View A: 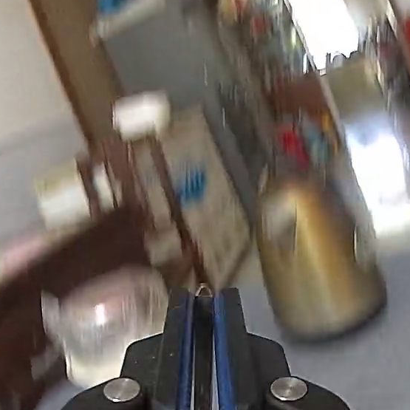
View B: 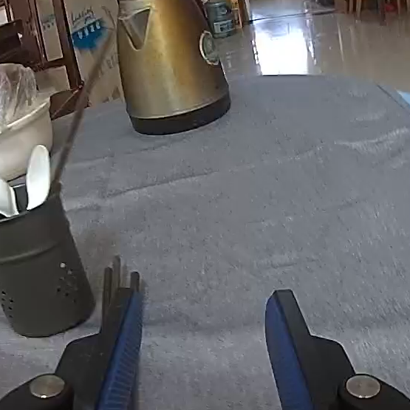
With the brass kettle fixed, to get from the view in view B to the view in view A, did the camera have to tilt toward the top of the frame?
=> yes
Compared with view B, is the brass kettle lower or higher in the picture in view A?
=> lower
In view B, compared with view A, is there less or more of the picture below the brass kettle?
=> more
